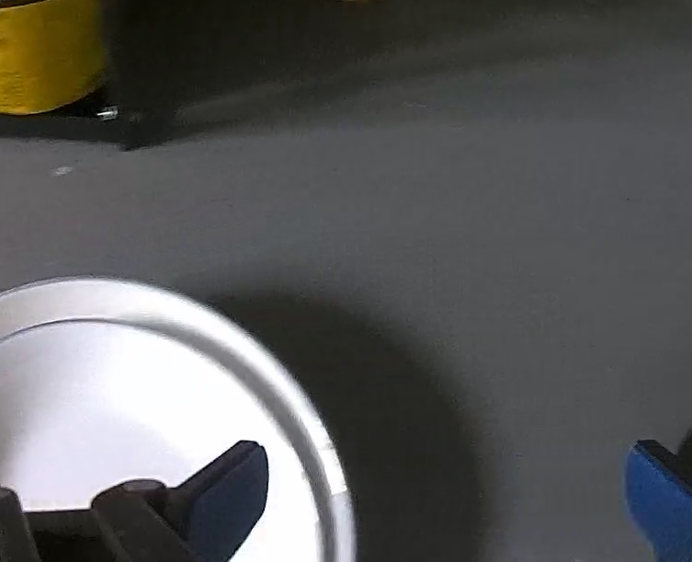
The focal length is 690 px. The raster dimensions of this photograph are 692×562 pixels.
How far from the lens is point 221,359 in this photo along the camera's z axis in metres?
0.285

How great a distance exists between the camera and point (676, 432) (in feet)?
1.161

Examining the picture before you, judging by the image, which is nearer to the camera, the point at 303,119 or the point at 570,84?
the point at 303,119

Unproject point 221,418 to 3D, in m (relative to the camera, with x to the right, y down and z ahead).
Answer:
(-0.053, 0.057, 0.286)

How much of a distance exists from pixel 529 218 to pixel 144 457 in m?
0.245

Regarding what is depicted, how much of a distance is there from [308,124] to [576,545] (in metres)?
0.264

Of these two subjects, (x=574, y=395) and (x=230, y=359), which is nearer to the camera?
(x=230, y=359)

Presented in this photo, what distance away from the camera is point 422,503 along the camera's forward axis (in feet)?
1.014

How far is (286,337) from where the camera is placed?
32.7 cm

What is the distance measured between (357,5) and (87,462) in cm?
31.0

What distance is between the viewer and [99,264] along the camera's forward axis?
0.320m

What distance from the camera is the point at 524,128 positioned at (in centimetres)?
41.2

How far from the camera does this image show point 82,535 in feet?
0.304

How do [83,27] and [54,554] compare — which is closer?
[54,554]

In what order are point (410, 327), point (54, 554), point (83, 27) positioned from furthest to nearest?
point (410, 327)
point (83, 27)
point (54, 554)

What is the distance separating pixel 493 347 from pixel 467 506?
0.274 ft

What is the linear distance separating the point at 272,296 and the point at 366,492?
102 millimetres

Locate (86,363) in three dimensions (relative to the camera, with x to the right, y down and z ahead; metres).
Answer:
(-0.113, 0.035, 0.284)

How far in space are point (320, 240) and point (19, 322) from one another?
153mm

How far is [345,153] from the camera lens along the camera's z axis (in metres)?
0.374

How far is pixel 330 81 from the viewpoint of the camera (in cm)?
39.1

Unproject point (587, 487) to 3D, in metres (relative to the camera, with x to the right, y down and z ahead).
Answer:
(0.122, 0.107, 0.330)

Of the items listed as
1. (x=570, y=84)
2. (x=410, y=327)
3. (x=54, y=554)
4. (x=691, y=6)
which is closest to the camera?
(x=54, y=554)
